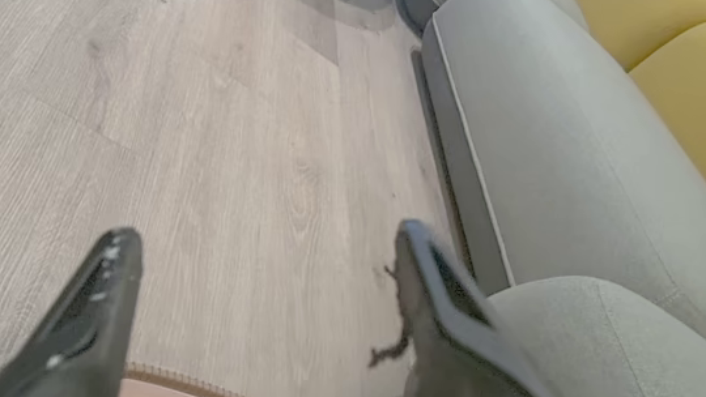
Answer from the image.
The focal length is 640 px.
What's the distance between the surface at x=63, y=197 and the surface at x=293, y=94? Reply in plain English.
They're about 60.2 cm apart.
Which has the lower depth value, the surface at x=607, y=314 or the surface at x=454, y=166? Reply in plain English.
The surface at x=607, y=314 is the nearer one.
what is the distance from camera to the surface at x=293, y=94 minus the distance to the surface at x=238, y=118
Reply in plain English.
18.6 cm behind.
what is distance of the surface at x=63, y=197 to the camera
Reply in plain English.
I'd estimate 69.7 cm.
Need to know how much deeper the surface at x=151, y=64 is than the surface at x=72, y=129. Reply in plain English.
Something like 19.0 cm.
